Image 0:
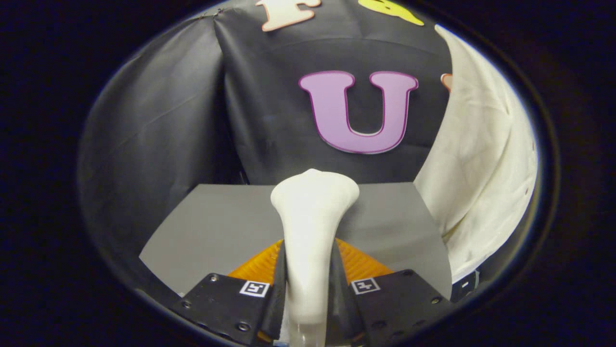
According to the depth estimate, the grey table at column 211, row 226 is 244mm from the camera.
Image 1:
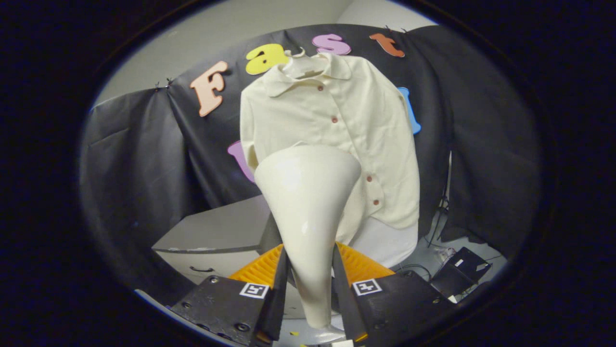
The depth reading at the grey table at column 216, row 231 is 346mm.
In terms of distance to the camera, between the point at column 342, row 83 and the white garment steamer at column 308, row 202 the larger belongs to the point at column 342, row 83.
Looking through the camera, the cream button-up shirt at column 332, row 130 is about 338mm away.
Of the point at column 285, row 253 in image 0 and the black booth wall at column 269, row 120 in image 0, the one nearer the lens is the point at column 285, row 253 in image 0.
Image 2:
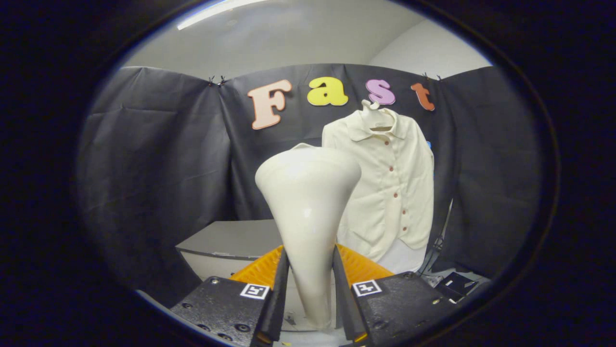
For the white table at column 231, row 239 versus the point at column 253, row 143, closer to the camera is the white table at column 231, row 239.
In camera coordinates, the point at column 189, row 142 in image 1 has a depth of 600mm.
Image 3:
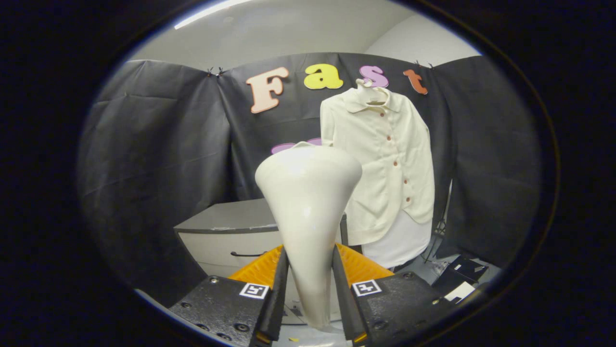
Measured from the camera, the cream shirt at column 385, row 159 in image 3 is 466mm away.
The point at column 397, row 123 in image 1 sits 349mm from the camera.
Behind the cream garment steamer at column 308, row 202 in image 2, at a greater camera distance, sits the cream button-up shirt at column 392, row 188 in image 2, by 330mm.
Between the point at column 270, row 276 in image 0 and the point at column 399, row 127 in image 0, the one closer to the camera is the point at column 270, row 276 in image 0.
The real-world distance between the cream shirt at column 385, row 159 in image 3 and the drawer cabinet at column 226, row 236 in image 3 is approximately 540mm.
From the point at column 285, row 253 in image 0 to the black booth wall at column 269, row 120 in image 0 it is 524mm.
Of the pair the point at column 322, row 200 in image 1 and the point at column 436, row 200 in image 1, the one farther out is the point at column 436, row 200 in image 1.
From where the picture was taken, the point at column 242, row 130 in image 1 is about 341mm away.
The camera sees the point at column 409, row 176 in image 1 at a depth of 375mm.
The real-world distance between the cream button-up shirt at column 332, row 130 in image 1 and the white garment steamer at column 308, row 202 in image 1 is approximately 264mm.
